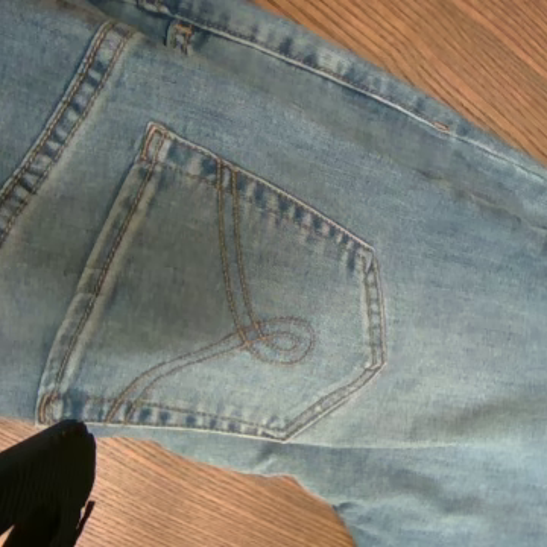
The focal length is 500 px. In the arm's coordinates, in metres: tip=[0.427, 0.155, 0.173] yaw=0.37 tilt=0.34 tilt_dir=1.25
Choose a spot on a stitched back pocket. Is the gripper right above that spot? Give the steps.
Stitched back pocket: at (222, 304)
Where the gripper would land: (257, 274)
Offset right in the picture ≈ -0.019 m
Offset up in the picture ≈ -0.015 m
Picture right, in the arm's axes = (cos(yaw), sin(yaw)) = (cos(0.37), sin(0.37)) = (0.932, 0.362)
Picture up, in the arm's axes = (-sin(yaw), cos(yaw)) = (-0.362, 0.932)
Move = offset right · picture right + offset up · picture up = -0.019 · (0.932, 0.362) + (-0.015) · (-0.362, 0.932) = (-0.012, -0.021) m
Target = tip + move = (0.427, 0.155) + (-0.012, -0.021) = (0.415, 0.134) m
Length of the move = √((-0.012)² + (-0.021)²) = 0.024 m
Lined up (within 0.02 m)? 0.024 ≥ 0.02, so no
